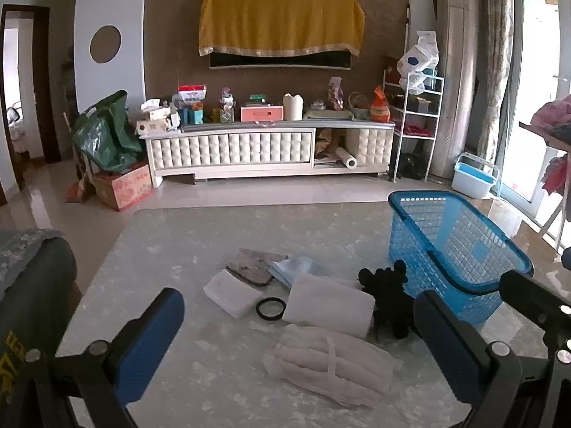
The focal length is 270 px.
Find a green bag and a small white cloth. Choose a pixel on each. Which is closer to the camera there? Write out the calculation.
Green bag: pixel (104, 133), depth ≈ 127.8 cm
Small white cloth: pixel (320, 301), depth ≈ 37.1 cm
Comparison: 37.1 < 127.8
Answer: small white cloth
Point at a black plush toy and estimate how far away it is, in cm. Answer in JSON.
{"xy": [385, 284], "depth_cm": 38.8}
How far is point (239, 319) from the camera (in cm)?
38.1
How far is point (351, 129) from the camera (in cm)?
193.0
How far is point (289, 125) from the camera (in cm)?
165.4
